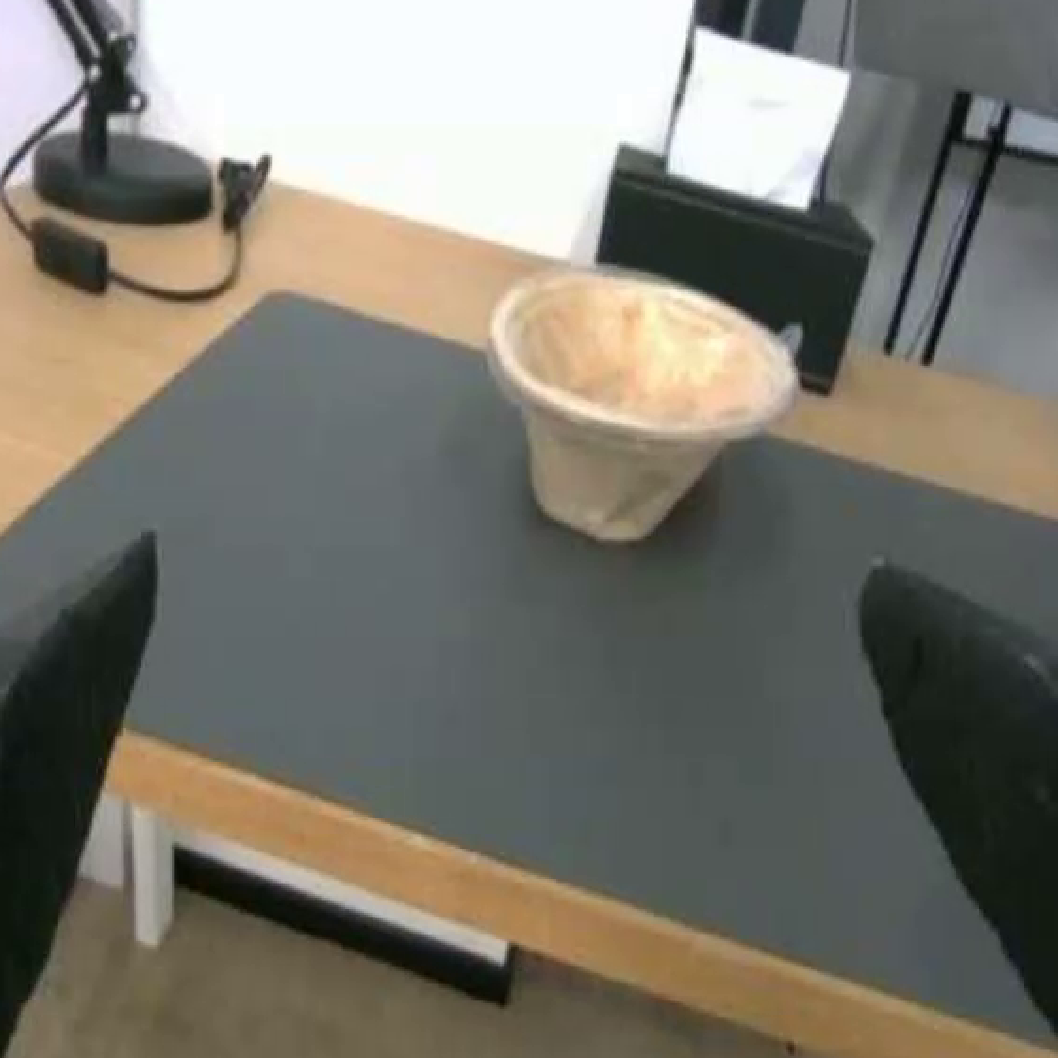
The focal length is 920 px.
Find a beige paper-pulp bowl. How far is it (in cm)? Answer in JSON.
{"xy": [640, 378], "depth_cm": 54.8}
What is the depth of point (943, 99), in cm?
262.3
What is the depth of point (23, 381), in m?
0.49
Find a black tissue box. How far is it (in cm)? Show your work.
Pixel: (777, 264)
Endpoints: (601, 235), (855, 306)
Size in pixels = √((855 − 601)² + (306 − 235)²) = 264 px
Real size ≈ 19.5 cm
Distance from the camera = focal length × real size ÷ size in pixels = 920 × 19.5 ÷ 264 = 68.0 cm
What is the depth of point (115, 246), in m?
0.68
